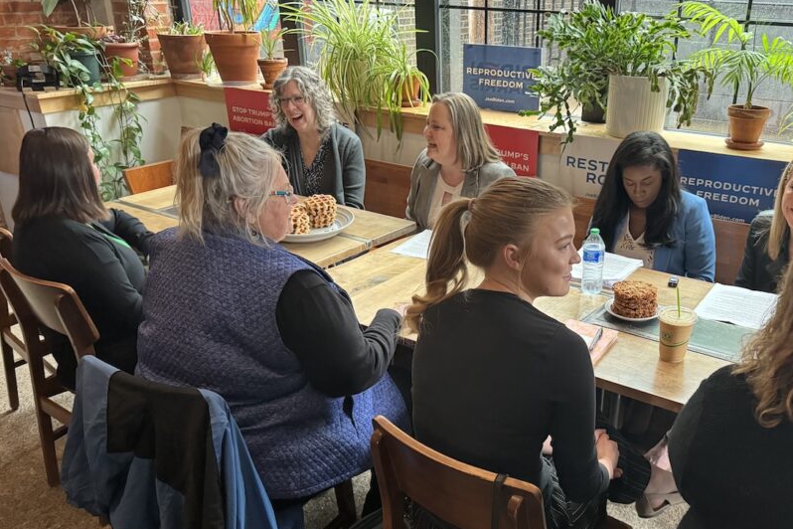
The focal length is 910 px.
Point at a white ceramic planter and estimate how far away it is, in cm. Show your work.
Pixel: (635, 105)
Edge pixels: (605, 121), (669, 87)
Span in the image = sqrt((669 - 605)^2 + (121 - 87)^2) = 72 px
Actual span ≈ 28.7 cm
Depth = focal length * actual span / span in the image = 910 * 28.7 / 72 = 362.7 cm
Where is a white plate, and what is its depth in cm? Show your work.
Pixel: (326, 232)
Edge pixels: (281, 241), (354, 216)
Span in the image = sqrt((354 - 281)^2 + (241 - 216)^2) = 77 px
Actual span ≈ 27.5 cm
Depth = focal length * actual span / span in the image = 910 * 27.5 / 77 = 325.0 cm
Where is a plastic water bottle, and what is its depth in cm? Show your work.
Pixel: (592, 263)
Edge pixels: (590, 293), (594, 229)
Span in the image = sqrt((594 - 590)^2 + (293 - 229)^2) = 64 px
Actual span ≈ 20.0 cm
Depth = focal length * actual span / span in the image = 910 * 20.0 / 64 = 284.4 cm
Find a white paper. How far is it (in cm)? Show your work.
Pixel: (736, 305)
Edge pixels: (699, 303), (774, 308)
Span in the image = sqrt((774 - 699)^2 + (308 - 303)^2) = 75 px
Actual span ≈ 22.6 cm
Depth = focal length * actual span / span in the image = 910 * 22.6 / 75 = 274.2 cm
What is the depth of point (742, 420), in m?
1.67
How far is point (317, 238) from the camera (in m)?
3.16
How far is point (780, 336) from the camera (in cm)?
168.7
